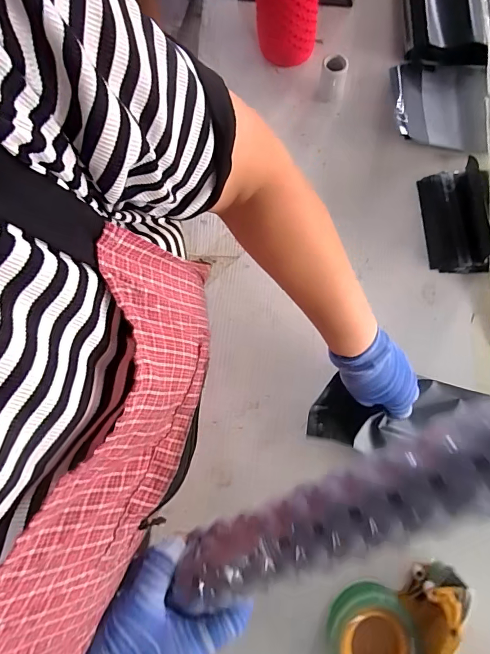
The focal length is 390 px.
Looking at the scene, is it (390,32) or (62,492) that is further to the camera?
(390,32)

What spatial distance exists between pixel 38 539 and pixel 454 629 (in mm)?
438

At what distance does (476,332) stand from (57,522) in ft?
1.723

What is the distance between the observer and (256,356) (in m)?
0.561

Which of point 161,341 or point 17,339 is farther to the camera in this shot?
point 161,341

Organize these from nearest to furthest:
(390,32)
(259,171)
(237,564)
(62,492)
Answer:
(62,492), (259,171), (237,564), (390,32)

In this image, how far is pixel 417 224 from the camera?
555mm

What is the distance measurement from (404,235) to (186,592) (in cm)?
50.1

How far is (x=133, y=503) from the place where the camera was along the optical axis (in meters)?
0.286

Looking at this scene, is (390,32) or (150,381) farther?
(390,32)

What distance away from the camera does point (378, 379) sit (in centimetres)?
41.9

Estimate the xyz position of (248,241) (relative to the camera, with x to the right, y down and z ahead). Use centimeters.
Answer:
(0.5, -8.1, 34.5)

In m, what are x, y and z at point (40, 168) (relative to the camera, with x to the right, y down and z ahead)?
(-0.091, -0.073, 0.178)

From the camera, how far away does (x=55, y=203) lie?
188 millimetres

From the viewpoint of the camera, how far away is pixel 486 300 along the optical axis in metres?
0.526

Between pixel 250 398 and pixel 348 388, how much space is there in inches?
5.93

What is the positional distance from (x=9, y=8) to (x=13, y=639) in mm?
294

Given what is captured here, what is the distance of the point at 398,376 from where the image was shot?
42.3 centimetres

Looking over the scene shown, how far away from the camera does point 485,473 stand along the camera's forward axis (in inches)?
9.37

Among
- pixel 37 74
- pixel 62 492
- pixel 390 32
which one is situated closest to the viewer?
pixel 37 74

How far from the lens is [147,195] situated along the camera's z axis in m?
0.242

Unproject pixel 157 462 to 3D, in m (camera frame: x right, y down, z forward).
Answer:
(-0.058, 0.089, 0.294)

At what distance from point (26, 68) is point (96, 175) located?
0.054 m
